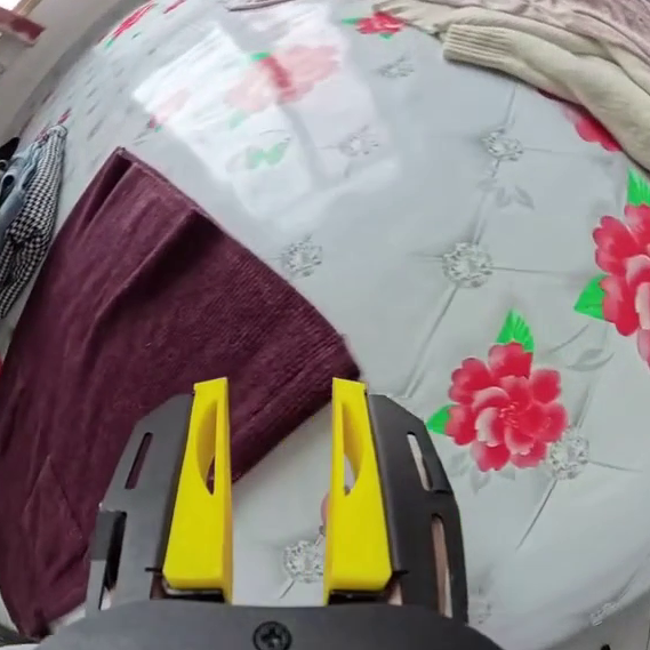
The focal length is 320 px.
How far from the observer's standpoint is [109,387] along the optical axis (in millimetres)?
251

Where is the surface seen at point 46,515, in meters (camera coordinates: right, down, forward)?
(-0.356, 0.233, 0.258)

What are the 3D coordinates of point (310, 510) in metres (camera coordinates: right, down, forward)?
(-0.006, 0.113, 0.177)

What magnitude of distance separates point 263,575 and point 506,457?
174 millimetres

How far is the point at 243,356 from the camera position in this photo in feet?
0.699

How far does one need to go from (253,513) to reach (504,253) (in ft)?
0.762

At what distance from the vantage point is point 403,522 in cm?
6.6

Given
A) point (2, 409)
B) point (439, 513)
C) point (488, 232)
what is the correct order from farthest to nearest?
1. point (2, 409)
2. point (488, 232)
3. point (439, 513)

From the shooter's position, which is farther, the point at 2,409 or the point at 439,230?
the point at 2,409

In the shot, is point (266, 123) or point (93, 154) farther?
point (93, 154)

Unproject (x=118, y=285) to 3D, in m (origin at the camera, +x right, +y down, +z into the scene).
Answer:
(-0.199, -0.048, 0.275)

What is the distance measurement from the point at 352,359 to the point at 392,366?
0.079 ft

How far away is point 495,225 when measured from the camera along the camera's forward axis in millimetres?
192

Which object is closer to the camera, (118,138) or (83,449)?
(83,449)

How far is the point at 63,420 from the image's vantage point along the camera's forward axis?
27.4 cm

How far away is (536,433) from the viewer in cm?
15.5

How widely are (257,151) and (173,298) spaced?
0.152 m

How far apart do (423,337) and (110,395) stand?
269 mm

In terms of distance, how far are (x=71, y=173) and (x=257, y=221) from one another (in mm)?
449

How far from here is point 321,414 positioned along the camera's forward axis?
0.631ft

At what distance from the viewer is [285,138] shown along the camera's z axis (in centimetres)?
26.2

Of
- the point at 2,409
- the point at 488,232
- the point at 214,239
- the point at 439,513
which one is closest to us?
the point at 439,513

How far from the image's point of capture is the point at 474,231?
19.4cm
